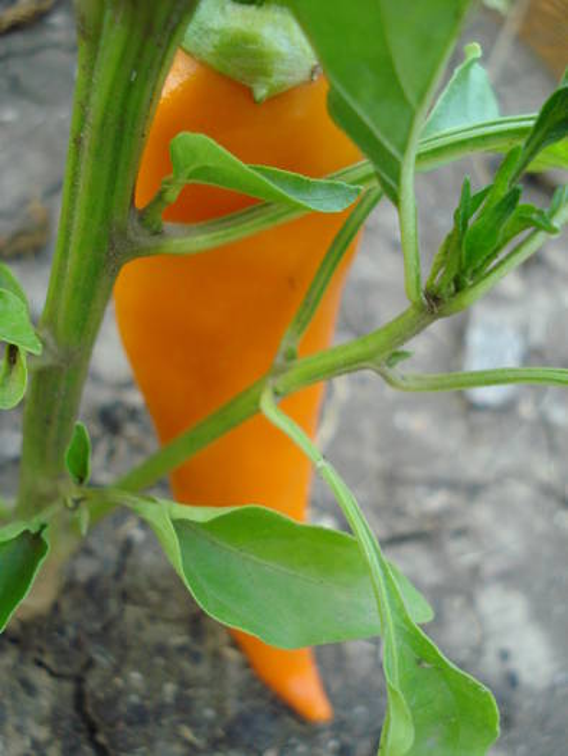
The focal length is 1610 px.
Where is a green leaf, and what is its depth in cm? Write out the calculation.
Pixel: (271, 572)
Edges: (124, 500), (424, 621)
Span in the image = √((424 - 124)² + (621 - 500)²) = 323 px
True span ≈ 3.6 cm
Distance from the camera = focal length · true span / span in the image = 1610 · 3.6 / 323 = 17.9 cm
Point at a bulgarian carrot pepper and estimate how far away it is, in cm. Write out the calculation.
Pixel: (237, 311)
Edges: (225, 0), (289, 703)
Span in the image = √((289 - 225)² + (703 - 0)²) = 706 px
True span ≈ 9.0 cm
Distance from the camera = focal length · true span / span in the image = 1610 · 9.0 / 706 = 20.5 cm
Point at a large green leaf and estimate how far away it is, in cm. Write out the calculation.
Pixel: (408, 653)
Edges: (267, 390), (460, 753)
Span in the image = √((460 - 267)² + (753 - 390)²) = 411 px
True span ≈ 4.2 cm
Distance from the camera = focal length · true span / span in the image = 1610 · 4.2 / 411 = 16.5 cm
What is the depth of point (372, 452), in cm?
28.0
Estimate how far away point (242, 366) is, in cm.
21.4
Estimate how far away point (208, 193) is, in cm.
18.8
